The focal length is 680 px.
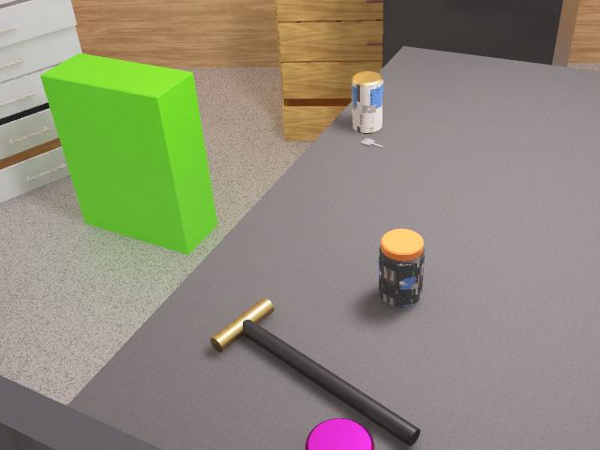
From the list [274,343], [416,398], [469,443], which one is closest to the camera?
[469,443]

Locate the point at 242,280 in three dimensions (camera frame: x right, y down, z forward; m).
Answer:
(-0.097, 0.093, 1.141)

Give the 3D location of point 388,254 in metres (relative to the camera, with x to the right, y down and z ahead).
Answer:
(0.131, 0.044, 1.015)

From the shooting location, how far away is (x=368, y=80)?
1.448 metres

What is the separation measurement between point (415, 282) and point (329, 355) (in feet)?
0.569

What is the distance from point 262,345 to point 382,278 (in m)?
0.210

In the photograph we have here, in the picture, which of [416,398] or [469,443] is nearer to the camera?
[469,443]

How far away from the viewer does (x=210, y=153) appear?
290.8 cm

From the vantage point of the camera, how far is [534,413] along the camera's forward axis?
2.947 feet

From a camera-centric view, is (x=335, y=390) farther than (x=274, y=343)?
No

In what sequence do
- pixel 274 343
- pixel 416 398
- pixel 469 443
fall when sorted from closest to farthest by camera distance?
pixel 469 443 → pixel 416 398 → pixel 274 343

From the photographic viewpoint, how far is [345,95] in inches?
112.23

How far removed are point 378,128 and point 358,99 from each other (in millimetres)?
85

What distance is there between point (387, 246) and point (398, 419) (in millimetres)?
262

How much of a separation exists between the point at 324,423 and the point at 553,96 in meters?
1.077

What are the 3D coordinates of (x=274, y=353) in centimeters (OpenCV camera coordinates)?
(-3.7, 18.7, 98.8)

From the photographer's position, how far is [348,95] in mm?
2849

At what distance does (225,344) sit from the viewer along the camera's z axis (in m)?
1.004

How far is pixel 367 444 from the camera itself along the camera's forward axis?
83.3 centimetres

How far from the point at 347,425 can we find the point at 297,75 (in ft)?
7.047

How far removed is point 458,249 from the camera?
3.851ft

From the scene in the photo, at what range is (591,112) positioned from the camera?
1529 millimetres
